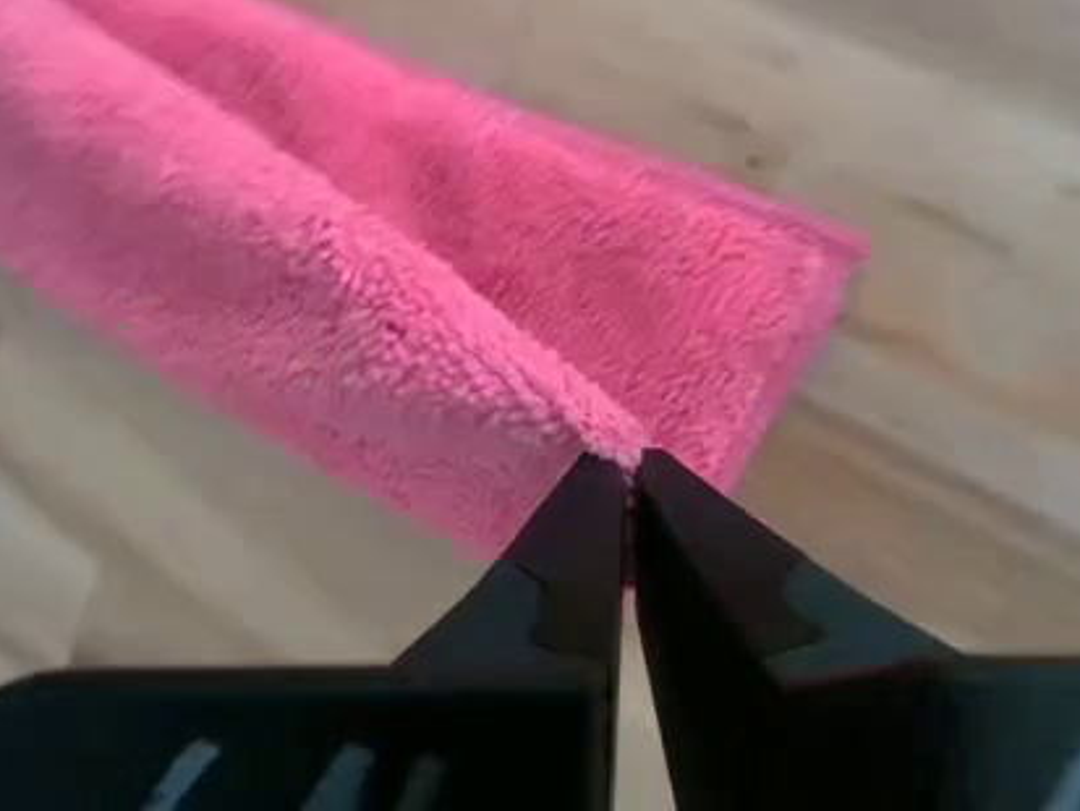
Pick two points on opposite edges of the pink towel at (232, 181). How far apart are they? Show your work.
True size ≈ 7.8 cm
Endpoints: (158, 363), (300, 17)
Apparent size = √((300 − 158)² + (363 − 17)²) = 374 px
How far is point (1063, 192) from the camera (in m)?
0.14
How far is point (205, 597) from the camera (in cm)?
20.5
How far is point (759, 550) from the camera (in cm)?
7.6
